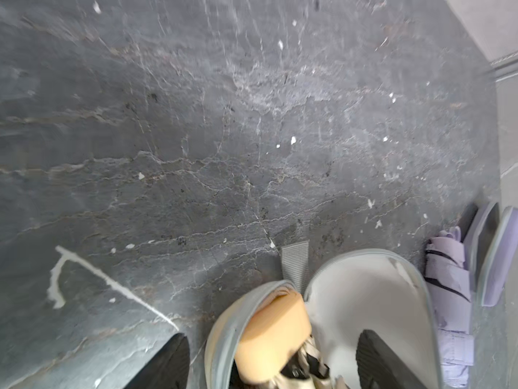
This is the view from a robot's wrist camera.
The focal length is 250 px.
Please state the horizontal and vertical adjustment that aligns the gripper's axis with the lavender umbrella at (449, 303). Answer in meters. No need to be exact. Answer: It's 0.21 m right and 0.13 m down.
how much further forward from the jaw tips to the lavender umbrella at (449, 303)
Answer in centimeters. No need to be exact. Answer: The lavender umbrella at (449, 303) is 15 cm ahead.
